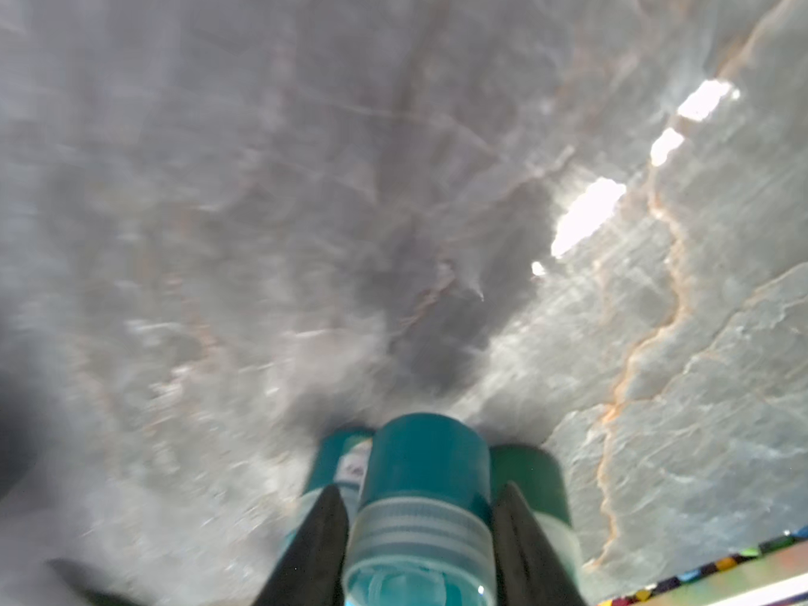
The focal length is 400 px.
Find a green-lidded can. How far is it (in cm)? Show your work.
Position in the image: (420, 550)
Edge pixels: (354, 523), (489, 523)
Size in the image = 489 − 354 = 135 px
Physical size ≈ 2.6 cm
Distance from the camera = focal length × physical size ÷ size in the image = 400 × 2.6 ÷ 135 = 7.7 cm
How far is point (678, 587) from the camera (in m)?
0.18
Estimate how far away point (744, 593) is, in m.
0.17
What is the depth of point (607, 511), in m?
0.15
